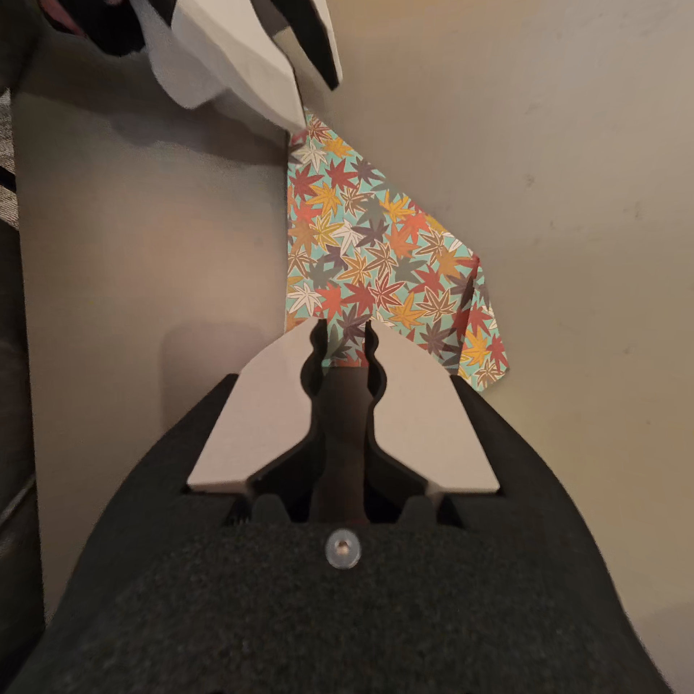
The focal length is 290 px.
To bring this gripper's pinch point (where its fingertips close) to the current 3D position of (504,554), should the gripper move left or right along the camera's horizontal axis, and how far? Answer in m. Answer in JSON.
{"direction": "right", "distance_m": 0.027}

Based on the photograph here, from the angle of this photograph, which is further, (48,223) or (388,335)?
(48,223)

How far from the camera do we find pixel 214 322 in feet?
0.489

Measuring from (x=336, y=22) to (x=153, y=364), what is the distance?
230 mm

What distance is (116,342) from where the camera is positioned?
14.8 cm

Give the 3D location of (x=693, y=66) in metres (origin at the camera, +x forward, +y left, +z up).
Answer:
(0.168, -0.200, 0.161)

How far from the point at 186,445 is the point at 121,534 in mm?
20

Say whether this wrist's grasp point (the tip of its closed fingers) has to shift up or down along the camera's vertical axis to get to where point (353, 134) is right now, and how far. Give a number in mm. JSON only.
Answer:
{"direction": "up", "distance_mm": 111}

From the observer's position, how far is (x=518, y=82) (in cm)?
16.9

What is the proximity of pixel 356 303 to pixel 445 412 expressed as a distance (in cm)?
8.3

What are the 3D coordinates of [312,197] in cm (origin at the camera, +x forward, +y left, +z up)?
(15.9, 1.9, 8.1)

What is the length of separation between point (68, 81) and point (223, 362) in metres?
0.201

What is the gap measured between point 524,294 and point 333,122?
0.143 metres

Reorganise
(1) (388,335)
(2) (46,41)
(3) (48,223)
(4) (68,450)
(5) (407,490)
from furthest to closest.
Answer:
(2) (46,41) > (3) (48,223) > (4) (68,450) > (1) (388,335) > (5) (407,490)

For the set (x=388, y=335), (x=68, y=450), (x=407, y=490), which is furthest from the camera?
(x=68, y=450)

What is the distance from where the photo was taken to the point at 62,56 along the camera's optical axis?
17.9 cm

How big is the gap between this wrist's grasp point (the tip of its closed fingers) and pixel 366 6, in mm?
205

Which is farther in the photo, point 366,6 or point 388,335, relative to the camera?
point 366,6

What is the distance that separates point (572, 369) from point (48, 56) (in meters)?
0.351

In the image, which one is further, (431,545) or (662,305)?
(662,305)

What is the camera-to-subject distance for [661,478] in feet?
0.431

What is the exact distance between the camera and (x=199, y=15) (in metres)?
0.098

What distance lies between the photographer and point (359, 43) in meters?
0.177

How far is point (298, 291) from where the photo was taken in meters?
0.151

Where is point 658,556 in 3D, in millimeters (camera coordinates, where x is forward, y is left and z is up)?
(126, -135, -91)

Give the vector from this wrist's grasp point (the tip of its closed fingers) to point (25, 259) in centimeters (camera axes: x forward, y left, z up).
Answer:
(1.4, 17.2, 3.6)

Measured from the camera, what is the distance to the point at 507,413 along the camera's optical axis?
0.454ft
